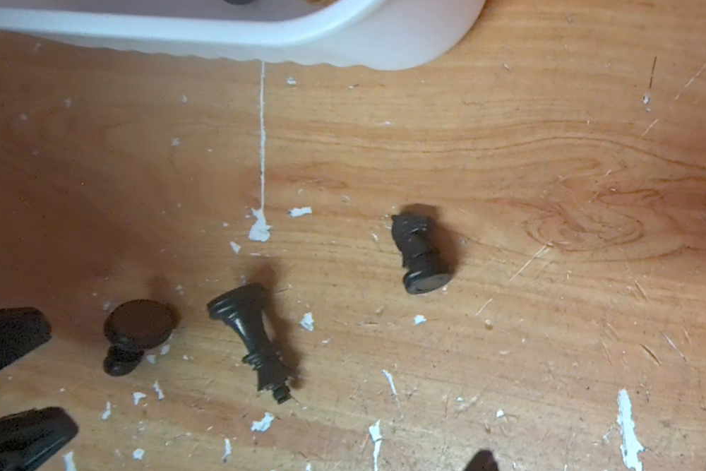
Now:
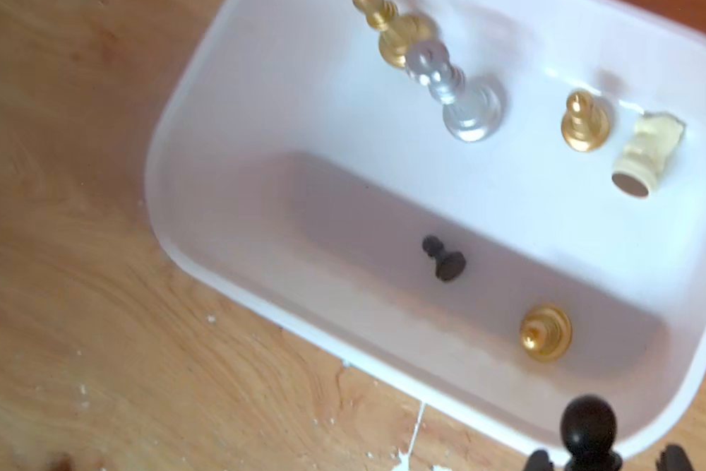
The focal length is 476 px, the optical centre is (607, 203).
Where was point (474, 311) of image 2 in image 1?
hidden
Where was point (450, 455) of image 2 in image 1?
[303, 193]
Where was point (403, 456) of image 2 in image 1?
[257, 212]
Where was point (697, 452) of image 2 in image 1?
[567, 84]
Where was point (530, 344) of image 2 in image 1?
hidden
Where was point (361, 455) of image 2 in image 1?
[216, 227]
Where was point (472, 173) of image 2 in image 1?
out of view
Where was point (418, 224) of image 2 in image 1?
out of view
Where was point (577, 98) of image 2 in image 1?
out of view
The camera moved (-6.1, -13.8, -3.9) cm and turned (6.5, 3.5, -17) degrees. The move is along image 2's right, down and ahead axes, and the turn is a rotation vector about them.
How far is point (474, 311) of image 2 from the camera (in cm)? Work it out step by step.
In image 1: hidden, so can't triangulate
Depth by eye ≈ 24.7 cm
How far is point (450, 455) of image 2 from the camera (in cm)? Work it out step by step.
In image 1: (303, 193)
Lens distortion: small, but non-square pixels can throw off triangulation
Depth by eye ≈ 23.6 cm
